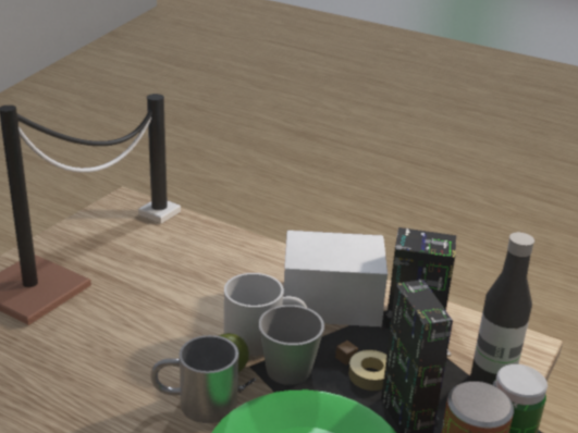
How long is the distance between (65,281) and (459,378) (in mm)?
604

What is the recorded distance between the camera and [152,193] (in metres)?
1.455

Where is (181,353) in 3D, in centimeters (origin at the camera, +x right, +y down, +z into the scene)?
(-13.3, 16.9, 103.0)

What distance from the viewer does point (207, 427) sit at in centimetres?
103.4

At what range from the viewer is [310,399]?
3.481 feet

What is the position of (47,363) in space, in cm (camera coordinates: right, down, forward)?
(-32.6, 19.9, 112.5)

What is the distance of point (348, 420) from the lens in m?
1.037

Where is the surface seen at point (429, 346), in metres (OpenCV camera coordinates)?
(0.162, 0.150, 0.950)

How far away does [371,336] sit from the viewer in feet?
3.952

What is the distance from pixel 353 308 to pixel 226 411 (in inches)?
10.40

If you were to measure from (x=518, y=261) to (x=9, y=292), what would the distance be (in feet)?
2.416

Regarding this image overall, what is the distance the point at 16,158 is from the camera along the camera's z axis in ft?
3.761

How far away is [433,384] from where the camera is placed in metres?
0.984

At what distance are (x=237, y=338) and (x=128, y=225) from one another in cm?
43.1

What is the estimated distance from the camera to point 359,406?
3.445 feet

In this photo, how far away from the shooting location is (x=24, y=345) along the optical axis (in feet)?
3.796
